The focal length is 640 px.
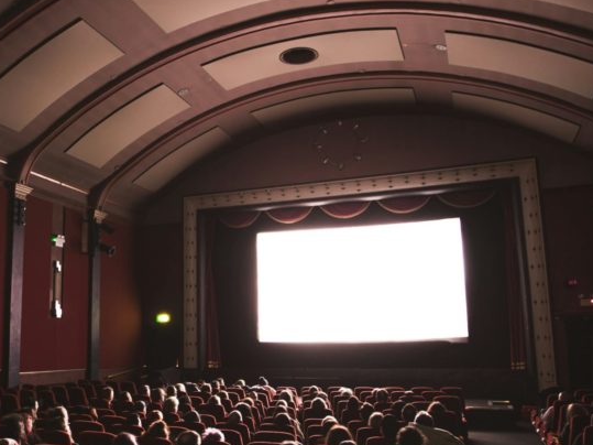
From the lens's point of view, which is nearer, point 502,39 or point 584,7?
point 584,7

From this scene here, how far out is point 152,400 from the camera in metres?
9.53

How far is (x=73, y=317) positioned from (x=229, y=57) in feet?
21.7

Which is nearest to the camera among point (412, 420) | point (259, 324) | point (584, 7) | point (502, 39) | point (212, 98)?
point (412, 420)

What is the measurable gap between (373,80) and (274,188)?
3.86m

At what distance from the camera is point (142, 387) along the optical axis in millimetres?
11384

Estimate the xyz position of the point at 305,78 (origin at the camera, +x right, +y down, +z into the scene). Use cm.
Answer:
(10, -307, 1413)

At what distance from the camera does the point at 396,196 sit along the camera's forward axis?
15979 millimetres

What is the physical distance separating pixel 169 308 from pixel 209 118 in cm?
536

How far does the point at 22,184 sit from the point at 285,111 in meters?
6.63

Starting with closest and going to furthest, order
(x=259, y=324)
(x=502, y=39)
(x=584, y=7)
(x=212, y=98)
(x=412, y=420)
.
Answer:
(x=412, y=420)
(x=584, y=7)
(x=502, y=39)
(x=212, y=98)
(x=259, y=324)

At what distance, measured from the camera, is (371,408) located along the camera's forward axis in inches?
343

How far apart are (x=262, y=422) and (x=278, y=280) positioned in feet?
29.0

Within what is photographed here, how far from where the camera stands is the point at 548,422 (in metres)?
9.38

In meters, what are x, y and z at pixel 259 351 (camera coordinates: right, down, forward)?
(-1.06, 3.42, 16.97)

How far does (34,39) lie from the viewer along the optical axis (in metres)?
9.84

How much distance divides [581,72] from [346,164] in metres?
5.96

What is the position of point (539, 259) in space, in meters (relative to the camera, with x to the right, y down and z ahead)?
(5.06, 0.81, 14.78)

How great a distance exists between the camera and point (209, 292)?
16.9m

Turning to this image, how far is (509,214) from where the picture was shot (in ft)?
51.8

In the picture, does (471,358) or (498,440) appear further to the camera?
(471,358)

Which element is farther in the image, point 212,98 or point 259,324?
point 259,324

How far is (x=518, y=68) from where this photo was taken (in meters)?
12.4
